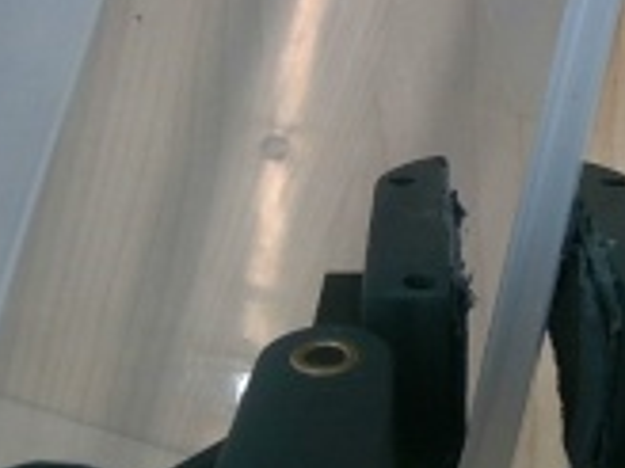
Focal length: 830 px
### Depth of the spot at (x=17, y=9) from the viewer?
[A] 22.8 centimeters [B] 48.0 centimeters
A

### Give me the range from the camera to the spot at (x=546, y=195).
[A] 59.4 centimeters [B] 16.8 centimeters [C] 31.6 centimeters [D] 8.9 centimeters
D

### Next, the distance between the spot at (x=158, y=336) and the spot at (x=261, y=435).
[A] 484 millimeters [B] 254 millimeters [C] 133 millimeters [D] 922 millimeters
C

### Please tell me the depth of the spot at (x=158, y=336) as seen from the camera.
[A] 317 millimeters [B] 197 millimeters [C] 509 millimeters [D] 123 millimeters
B

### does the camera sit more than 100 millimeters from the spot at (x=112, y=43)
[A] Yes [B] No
A

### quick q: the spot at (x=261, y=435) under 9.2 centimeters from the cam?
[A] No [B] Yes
B

